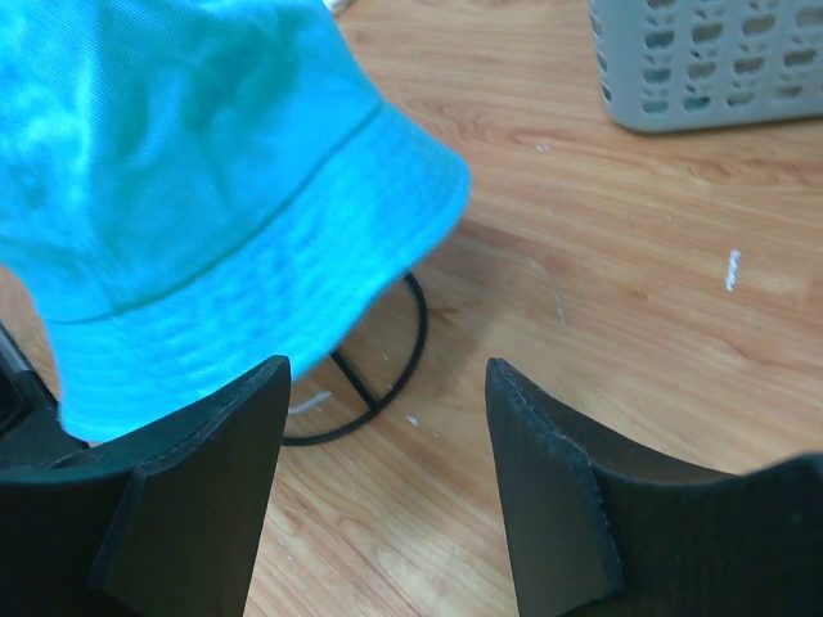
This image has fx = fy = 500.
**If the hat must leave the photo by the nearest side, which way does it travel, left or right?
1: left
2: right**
1: left

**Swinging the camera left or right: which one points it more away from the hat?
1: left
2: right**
2: right

